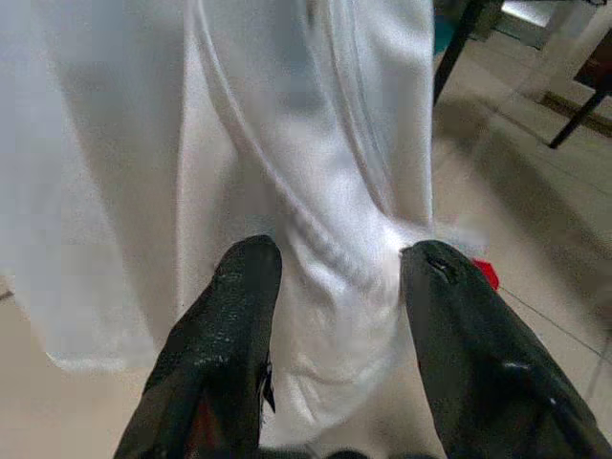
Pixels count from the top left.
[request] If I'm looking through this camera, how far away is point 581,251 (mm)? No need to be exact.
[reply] Approximately 929 mm
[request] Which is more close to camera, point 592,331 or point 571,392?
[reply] Point 571,392
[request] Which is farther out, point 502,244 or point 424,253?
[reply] Point 502,244
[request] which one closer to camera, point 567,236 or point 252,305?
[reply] Point 252,305
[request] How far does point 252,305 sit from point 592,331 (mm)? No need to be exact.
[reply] Approximately 1091 mm
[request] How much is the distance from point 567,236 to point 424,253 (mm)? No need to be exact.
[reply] Approximately 1044 mm
